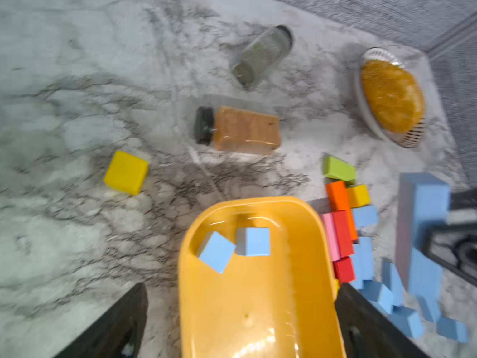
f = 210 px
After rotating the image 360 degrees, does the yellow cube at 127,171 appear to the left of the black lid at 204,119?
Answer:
yes
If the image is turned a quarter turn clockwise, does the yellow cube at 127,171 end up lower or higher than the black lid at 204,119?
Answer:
higher
